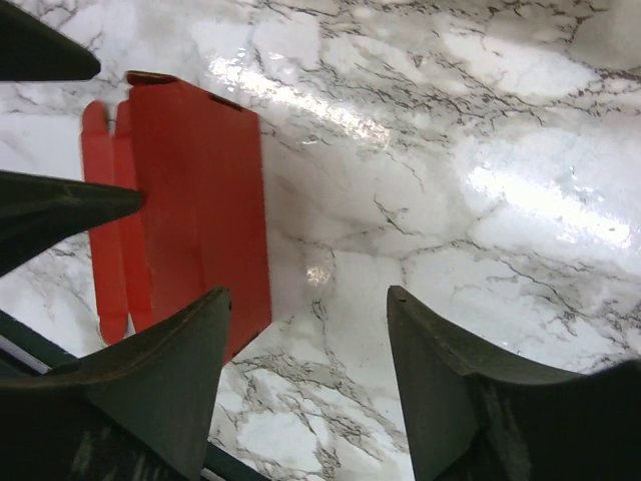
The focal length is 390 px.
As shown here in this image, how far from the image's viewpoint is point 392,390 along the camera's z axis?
23.5 cm

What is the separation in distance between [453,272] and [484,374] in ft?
0.525

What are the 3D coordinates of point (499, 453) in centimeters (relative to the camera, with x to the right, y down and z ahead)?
(2.7, 3.2, 6.0)

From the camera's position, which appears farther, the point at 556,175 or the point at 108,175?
the point at 108,175

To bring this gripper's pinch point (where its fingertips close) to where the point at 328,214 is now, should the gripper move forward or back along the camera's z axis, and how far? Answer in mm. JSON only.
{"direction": "forward", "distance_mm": 82}

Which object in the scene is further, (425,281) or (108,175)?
(108,175)

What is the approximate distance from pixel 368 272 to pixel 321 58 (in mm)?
124

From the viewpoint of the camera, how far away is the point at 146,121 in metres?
0.155

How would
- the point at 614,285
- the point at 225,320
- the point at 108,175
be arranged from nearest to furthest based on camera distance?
the point at 225,320, the point at 614,285, the point at 108,175

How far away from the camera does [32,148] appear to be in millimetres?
272

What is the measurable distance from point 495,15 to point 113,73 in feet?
0.753

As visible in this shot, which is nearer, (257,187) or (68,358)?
(257,187)

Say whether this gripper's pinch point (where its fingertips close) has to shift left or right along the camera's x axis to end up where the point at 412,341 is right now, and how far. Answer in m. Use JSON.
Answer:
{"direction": "right", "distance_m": 0.030}

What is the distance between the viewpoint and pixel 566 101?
19.7 cm

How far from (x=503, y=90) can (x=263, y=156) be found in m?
0.136

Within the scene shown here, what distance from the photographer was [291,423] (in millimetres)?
253

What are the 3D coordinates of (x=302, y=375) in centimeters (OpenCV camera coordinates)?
(-1.3, 8.3, 24.7)

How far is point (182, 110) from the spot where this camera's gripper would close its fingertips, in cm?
8.7

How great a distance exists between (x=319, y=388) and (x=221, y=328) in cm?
12.9

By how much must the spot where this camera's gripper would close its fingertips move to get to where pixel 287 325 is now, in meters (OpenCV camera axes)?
(-0.016, 0.032, 0.096)

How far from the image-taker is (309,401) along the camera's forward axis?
248mm

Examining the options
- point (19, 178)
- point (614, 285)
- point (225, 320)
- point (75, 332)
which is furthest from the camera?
point (75, 332)

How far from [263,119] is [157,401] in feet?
0.599

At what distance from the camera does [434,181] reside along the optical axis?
8.49 inches

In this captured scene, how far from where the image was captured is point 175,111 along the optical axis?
155 mm

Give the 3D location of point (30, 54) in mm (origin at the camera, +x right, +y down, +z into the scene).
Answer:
(-106, -68, 141)

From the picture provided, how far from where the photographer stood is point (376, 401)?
0.782 ft
